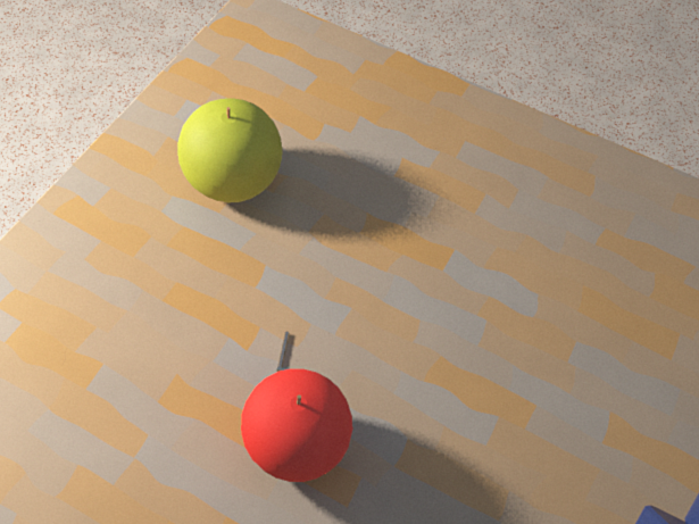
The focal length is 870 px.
Work out how far the spot at pixel 199,126 is from the camera's viewpoint. Answer in meters.
About 0.670 m.

distance camera the spot at pixel 214,175
Answer in meters.
Roughly 0.668 m from the viewpoint.

does the spot at pixel 190,152 sit further than 1 m away from the lens
No.

The spot at pixel 27,442 and the spot at pixel 268,24: which is further from the camera?
The spot at pixel 268,24.

What's the camera depth reading for the spot at pixel 236,118, in meters?
It's about 0.670 m away.

For this image, is the spot at pixel 340,301 less than 0.96 m away from the camera?
Yes.

For the log: distance between the spot at pixel 27,442 and the spot at pixel 340,301, in meters?
Around 0.250 m, point to point.

